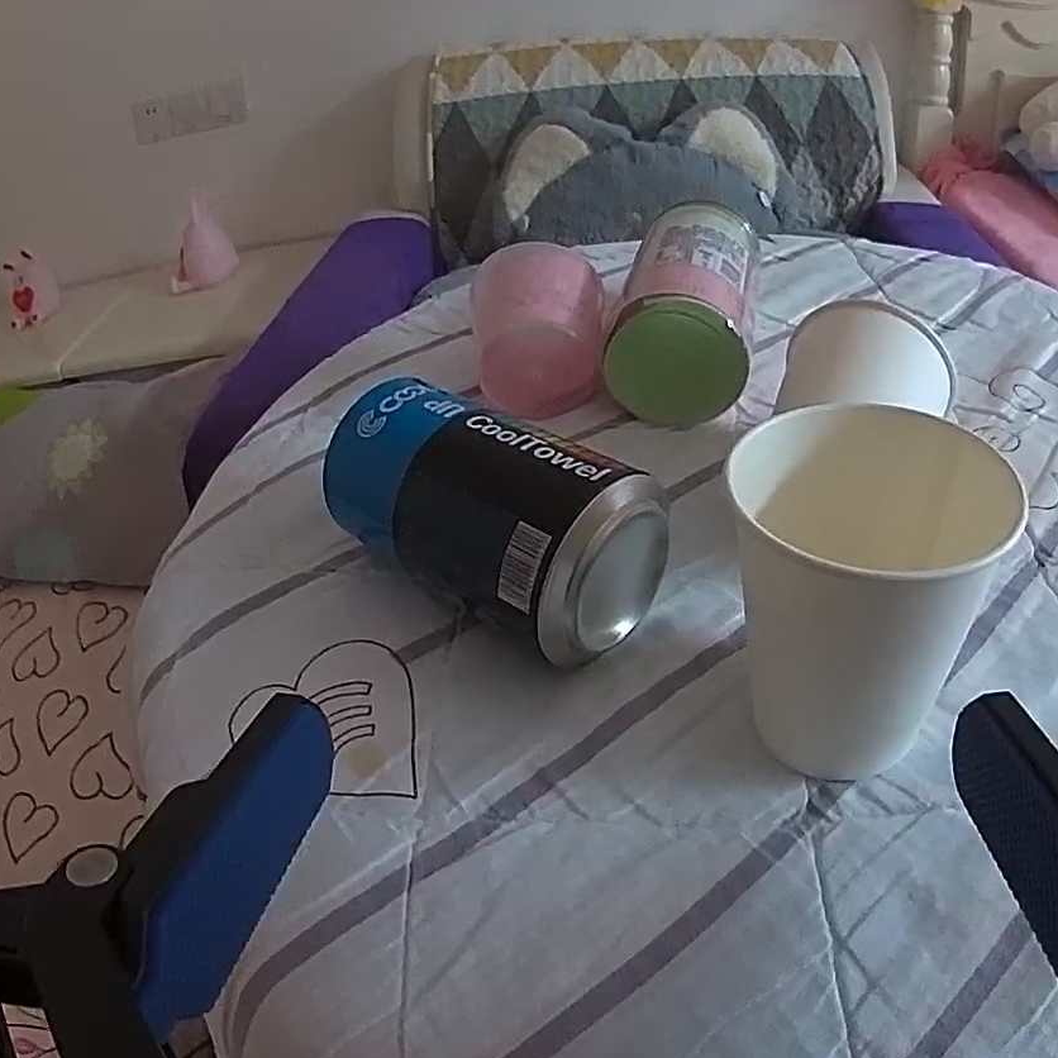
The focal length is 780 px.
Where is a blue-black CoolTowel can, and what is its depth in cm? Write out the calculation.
Pixel: (497, 520)
Opposite edges: (457, 599), (531, 428)
Size in pixels = sqrt((531 - 457)^2 + (599 - 428)^2) = 186 px
Physical size ≈ 5.7 cm
Depth = focal length * physical size / size in pixels = 780 * 5.7 / 186 = 23.9 cm
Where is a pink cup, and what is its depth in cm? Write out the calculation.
Pixel: (535, 324)
Opposite edges: (473, 332), (604, 332)
Size in pixels = 604 - 473 = 131 px
Physical size ≈ 5.8 cm
Depth = focal length * physical size / size in pixels = 780 * 5.8 / 131 = 34.5 cm
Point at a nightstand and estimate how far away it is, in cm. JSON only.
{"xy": [123, 330], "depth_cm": 109.1}
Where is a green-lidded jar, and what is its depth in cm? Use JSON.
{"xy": [687, 318], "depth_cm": 32.0}
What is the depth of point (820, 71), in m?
1.031
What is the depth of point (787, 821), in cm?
19.5
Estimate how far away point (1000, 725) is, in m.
0.095
